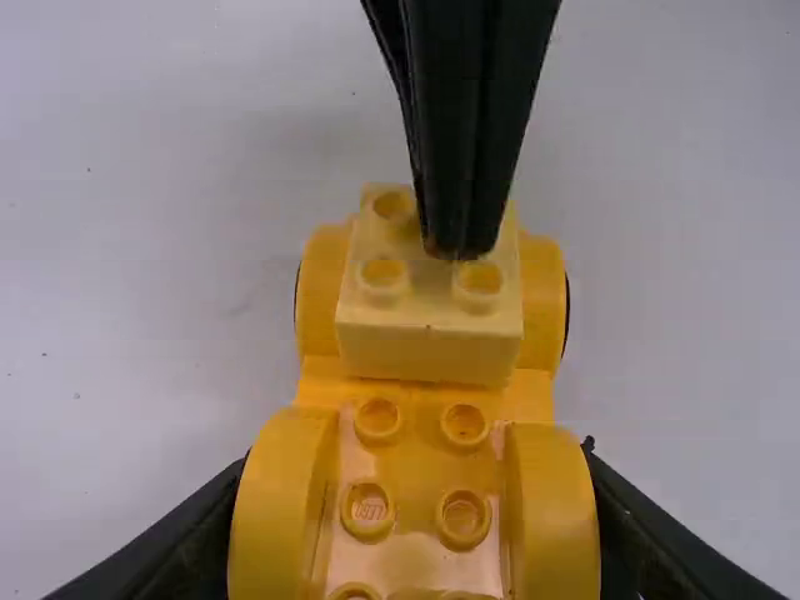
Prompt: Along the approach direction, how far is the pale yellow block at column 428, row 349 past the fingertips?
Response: Around 0.6 cm.

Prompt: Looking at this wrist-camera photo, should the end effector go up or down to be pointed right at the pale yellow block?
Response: Up.

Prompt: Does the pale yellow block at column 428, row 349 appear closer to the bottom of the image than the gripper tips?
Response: No.

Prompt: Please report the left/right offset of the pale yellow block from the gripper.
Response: Right 0.3 cm.

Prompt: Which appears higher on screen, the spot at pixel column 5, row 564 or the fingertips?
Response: The fingertips.

